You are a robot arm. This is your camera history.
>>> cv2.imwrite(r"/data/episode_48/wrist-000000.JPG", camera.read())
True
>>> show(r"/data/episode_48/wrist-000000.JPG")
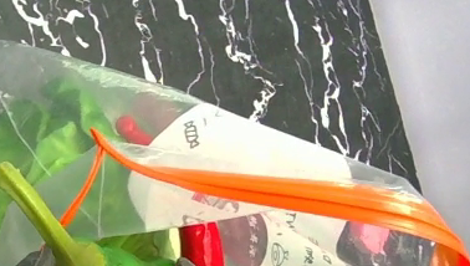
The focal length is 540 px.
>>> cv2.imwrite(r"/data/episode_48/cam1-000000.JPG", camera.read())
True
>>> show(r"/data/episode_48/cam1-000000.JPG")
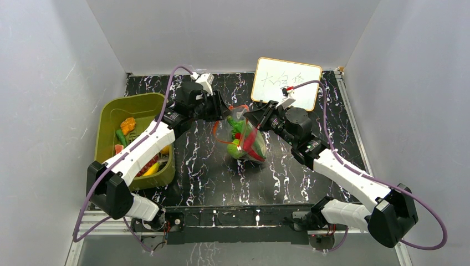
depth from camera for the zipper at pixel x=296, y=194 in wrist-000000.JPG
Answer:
15.3cm
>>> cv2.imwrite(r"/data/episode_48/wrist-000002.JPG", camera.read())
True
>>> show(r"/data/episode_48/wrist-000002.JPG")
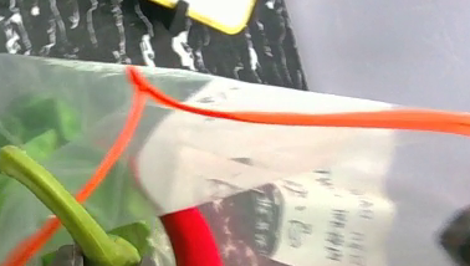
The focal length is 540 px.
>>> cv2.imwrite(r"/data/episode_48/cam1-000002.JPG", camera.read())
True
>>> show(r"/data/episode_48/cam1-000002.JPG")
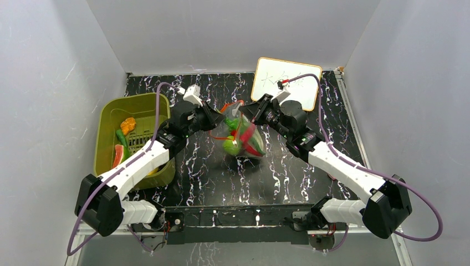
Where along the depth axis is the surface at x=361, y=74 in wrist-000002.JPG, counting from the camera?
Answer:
75.3cm
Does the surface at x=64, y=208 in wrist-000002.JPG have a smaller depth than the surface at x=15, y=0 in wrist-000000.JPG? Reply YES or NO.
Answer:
YES
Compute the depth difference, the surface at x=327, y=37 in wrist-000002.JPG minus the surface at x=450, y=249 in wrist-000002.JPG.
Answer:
62.4cm
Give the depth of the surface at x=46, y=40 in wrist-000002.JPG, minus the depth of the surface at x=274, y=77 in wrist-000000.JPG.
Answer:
-14.2cm
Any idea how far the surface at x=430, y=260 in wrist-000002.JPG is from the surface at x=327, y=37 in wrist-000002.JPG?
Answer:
63.2cm
